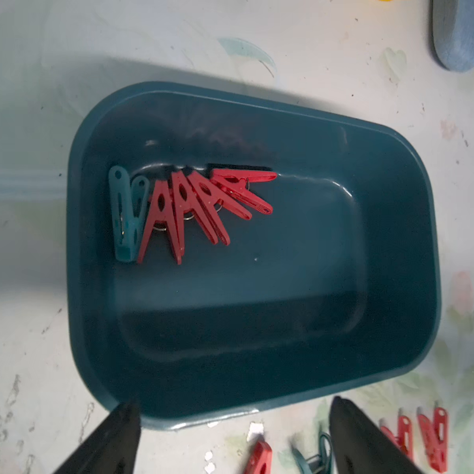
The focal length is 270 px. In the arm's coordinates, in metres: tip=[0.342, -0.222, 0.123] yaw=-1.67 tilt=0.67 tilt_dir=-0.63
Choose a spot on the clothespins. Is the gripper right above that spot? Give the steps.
Clothespins: at (191, 205)
Going straight down, the gripper lands at: (180, 339)
Gap right in the picture ≈ 0.005 m
Gap up in the picture ≈ 0.090 m
Picture right, in the arm's axes = (cos(yaw), sin(yaw)) = (cos(-1.67), sin(-1.67)) = (-0.099, -0.995)
Picture up, in the arm's axes = (-sin(yaw), cos(yaw)) = (0.995, -0.099)
Move = gap right * picture right + gap up * picture up = 0.005 * (-0.099, -0.995) + 0.090 * (0.995, -0.099) = (0.089, -0.014) m
Target = tip + move = (0.342, -0.222) + (0.089, -0.014) = (0.431, -0.236) m
Length of the move = sqrt(0.089^2 + (-0.014)^2) = 0.090 m
Lined up (within 0.02 m)? 0.090 >= 0.02, so no
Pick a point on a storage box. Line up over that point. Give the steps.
Storage box: at (430, 247)
Going straight down, the gripper lands at: (180, 339)
Gap right in the picture ≈ 0.180 m
Gap up in the picture ≈ 0.062 m
Picture right, in the arm's axes = (cos(yaw), sin(yaw)) = (cos(-1.67), sin(-1.67)) = (-0.099, -0.995)
Picture up, in the arm's axes = (-sin(yaw), cos(yaw)) = (0.995, -0.099)
Move = gap right * picture right + gap up * picture up = 0.180 * (-0.099, -0.995) + 0.062 * (0.995, -0.099) = (0.044, -0.185) m
Target = tip + move = (0.342, -0.222) + (0.044, -0.185) = (0.386, -0.407) m
Length of the move = sqrt(0.044^2 + (-0.185)^2) = 0.190 m
Lined up before the move (within 0.02 m)? 0.190 >= 0.02, so no
